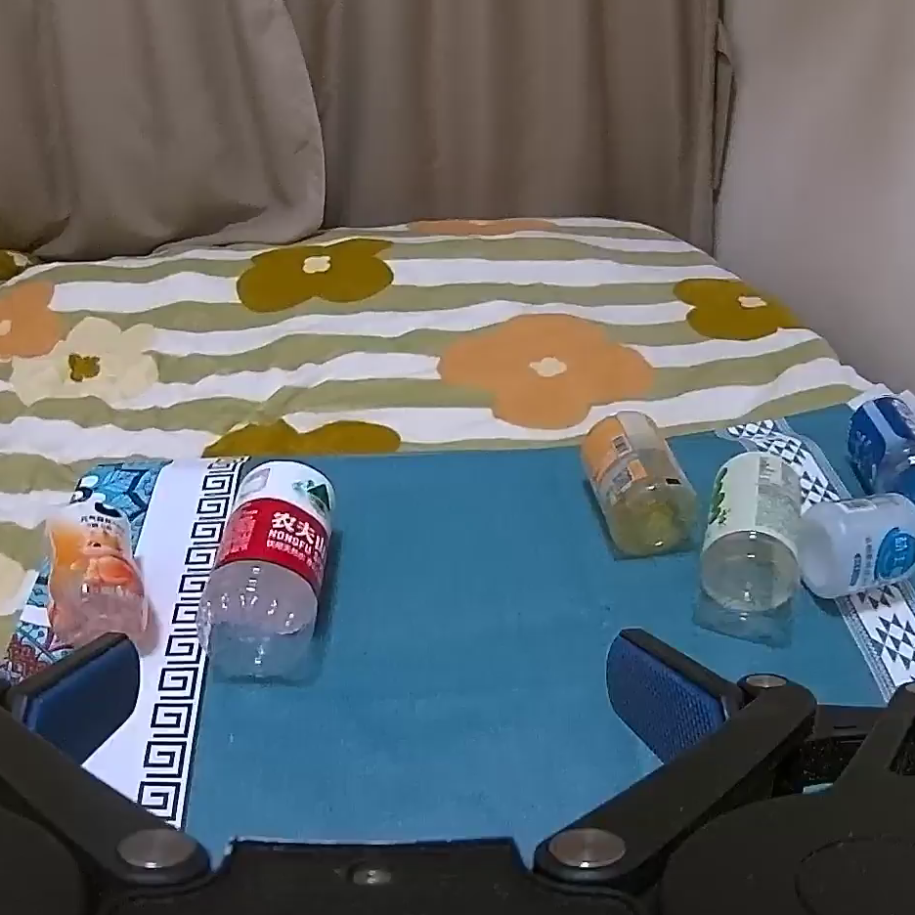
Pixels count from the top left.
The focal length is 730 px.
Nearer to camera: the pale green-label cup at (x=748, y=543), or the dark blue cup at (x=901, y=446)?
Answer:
The pale green-label cup sits closer.
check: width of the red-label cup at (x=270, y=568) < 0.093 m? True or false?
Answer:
true
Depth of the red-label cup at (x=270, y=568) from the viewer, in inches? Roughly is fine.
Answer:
About 15 in.
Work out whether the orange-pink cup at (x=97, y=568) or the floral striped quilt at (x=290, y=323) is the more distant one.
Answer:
The floral striped quilt sits farther back.
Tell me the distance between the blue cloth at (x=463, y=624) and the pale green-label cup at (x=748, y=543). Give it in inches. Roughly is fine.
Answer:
They're about 7 in apart.
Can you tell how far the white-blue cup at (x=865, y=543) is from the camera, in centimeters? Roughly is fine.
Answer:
It's about 36 cm away.
